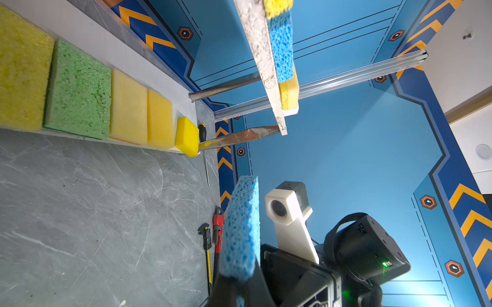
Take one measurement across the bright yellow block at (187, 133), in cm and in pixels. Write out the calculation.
Physical size ≈ 9.2 cm
Edges: (186, 154), (188, 119)
Size in the image = sqrt((188 - 186)^2 + (154 - 119)^2) = 35 px
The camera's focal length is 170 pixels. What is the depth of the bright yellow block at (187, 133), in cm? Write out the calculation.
Distance = focal length * physical size / size in the image = 170 * 9.2 / 35 = 44.7 cm
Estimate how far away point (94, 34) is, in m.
0.29
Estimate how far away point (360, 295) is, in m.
0.22
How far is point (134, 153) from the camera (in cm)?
40.7
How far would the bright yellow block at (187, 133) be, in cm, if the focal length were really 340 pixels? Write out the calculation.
Distance = focal length * physical size / size in the image = 340 * 9.2 / 35 = 89.4 cm
